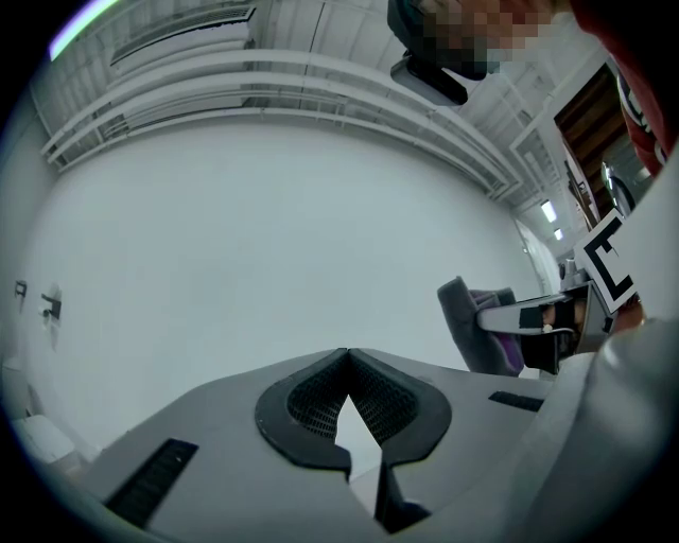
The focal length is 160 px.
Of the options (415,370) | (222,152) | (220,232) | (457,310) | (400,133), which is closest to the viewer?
(415,370)

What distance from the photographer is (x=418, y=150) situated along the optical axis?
1.277 meters

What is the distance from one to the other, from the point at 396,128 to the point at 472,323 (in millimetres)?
1536

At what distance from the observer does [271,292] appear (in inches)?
19.71

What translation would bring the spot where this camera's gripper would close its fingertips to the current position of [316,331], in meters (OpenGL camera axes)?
(-0.087, -0.145, -0.386)

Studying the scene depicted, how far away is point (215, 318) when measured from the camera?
41.5 centimetres

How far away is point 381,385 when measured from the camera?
0.072 meters

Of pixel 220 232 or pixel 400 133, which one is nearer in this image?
pixel 220 232

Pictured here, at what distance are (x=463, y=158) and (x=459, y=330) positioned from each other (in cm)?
220.0

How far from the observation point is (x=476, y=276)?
0.844m

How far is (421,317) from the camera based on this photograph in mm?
625

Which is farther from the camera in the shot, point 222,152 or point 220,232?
point 222,152

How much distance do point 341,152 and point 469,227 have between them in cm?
109.8

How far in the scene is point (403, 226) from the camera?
792 mm

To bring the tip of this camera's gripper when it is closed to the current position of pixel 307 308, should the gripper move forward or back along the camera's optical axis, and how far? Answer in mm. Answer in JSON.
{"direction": "forward", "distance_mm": 406}

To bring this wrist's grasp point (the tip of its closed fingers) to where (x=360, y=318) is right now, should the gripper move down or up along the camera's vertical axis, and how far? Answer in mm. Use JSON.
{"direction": "down", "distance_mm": 120}

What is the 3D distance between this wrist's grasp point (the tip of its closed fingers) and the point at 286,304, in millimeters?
436

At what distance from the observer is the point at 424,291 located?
26.72 inches

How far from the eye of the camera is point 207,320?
404 millimetres

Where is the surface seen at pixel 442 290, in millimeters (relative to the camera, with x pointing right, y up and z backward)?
(124, -24, -175)

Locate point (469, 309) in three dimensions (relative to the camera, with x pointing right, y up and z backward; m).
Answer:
(0.146, -0.045, -0.151)

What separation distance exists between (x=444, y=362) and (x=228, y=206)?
1143 mm

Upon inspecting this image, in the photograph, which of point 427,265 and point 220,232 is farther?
point 427,265

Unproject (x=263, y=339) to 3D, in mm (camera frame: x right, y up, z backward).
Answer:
(-236, -214, -439)

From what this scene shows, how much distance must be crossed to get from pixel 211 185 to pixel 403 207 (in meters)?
1.014

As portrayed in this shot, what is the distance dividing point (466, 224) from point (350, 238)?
101.7cm

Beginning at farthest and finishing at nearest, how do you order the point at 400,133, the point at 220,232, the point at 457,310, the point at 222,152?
the point at 400,133, the point at 222,152, the point at 220,232, the point at 457,310
